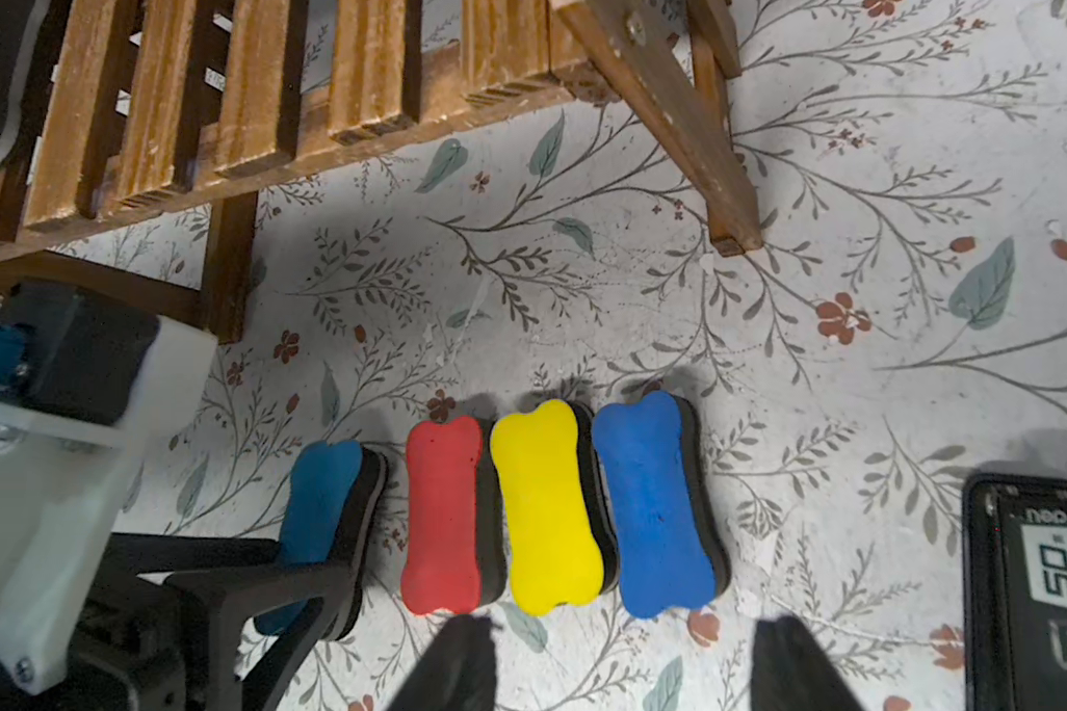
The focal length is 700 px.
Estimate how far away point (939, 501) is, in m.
0.24
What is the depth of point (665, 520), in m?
0.25
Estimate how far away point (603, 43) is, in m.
0.15
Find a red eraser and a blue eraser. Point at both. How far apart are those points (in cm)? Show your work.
Red eraser: at (454, 565), depth ≈ 27.8 cm
Blue eraser: at (642, 436), depth ≈ 26.2 cm
Difference in the image plane ≈ 9.0 cm
Depth difference = 27.8 − 26.2 = 1.6 cm
Total distance = √(difference in the image plane² + depth difference²) = √(9.0² + 1.6²) = 9.1 cm
